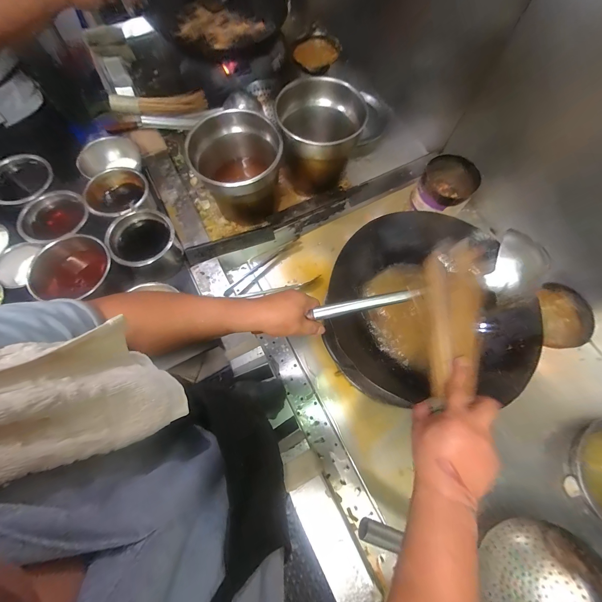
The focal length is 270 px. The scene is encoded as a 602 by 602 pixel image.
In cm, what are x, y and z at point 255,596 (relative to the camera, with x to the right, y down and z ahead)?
(-3.4, 22.2, 20.6)

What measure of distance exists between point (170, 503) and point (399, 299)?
1.308 ft

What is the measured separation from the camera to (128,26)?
49.00 inches

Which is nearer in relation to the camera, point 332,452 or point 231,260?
point 332,452

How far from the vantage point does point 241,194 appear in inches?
26.21

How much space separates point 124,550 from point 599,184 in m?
1.022

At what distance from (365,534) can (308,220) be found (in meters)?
0.743

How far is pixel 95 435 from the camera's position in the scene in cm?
19.1

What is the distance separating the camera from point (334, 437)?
645 mm

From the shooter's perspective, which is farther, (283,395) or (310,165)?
(310,165)

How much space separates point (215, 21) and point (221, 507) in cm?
141.6

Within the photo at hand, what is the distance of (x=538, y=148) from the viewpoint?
697mm

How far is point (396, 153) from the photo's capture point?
0.954 metres

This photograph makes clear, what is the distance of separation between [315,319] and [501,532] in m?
0.561

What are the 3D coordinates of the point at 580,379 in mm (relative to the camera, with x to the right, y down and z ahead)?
(715, 201, 702)

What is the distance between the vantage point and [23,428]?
0.165 metres

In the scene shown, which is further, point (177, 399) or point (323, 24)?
point (323, 24)

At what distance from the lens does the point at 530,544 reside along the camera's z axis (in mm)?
550

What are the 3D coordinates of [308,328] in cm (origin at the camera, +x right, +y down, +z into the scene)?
(1.2, 4.5, 44.9)

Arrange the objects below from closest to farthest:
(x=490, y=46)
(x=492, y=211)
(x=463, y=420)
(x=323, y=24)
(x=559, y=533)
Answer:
(x=463, y=420)
(x=559, y=533)
(x=490, y=46)
(x=492, y=211)
(x=323, y=24)

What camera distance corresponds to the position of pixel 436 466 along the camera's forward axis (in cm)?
31.7

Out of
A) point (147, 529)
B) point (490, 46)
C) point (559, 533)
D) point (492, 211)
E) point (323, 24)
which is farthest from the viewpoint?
point (323, 24)

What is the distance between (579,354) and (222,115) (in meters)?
1.139
